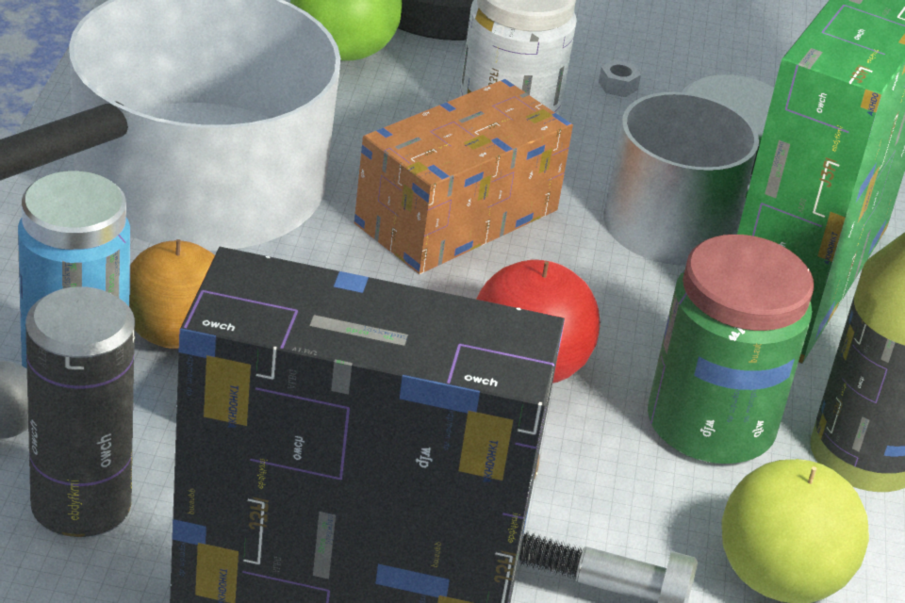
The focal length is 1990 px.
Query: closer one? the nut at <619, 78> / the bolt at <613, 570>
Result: The bolt.
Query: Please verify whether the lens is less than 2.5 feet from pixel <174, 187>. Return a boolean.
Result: False
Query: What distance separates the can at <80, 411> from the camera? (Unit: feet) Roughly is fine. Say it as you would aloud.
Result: Three feet.
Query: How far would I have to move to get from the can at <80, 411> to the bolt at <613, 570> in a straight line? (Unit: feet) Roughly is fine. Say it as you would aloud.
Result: One foot.
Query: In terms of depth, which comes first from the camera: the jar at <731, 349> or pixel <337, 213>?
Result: The jar at <731, 349>.
